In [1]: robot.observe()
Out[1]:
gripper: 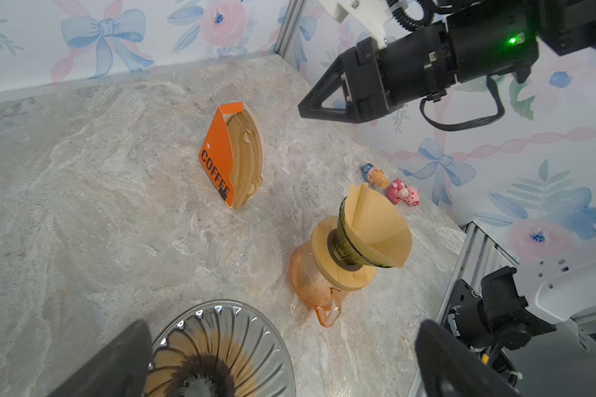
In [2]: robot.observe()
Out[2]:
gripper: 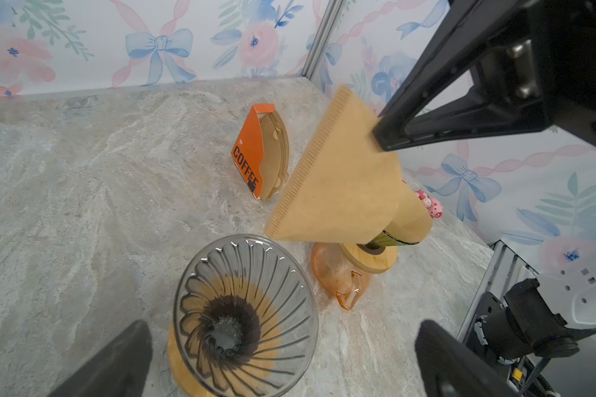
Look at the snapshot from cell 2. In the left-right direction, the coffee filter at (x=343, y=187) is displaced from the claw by 3.8 centimeters right.
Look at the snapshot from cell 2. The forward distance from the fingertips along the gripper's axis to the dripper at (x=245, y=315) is 11.9 centimeters.
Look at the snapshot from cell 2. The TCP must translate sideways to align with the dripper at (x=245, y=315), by 3.7 centimeters left.
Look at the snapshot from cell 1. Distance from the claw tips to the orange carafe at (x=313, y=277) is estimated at 32.4 centimeters.
